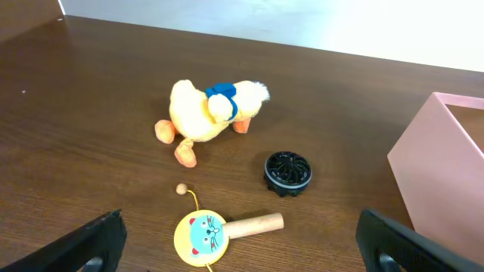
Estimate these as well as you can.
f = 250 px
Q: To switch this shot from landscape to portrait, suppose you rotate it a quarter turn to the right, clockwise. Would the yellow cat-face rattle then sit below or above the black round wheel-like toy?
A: above
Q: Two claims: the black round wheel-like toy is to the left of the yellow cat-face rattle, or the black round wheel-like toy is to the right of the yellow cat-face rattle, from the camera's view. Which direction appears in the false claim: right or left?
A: left
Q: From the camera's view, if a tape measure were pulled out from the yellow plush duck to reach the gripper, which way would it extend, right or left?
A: right
